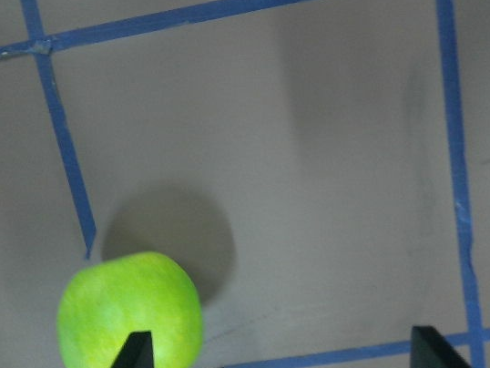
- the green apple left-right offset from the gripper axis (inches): left: 2.8
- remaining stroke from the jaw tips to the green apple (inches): 2.7
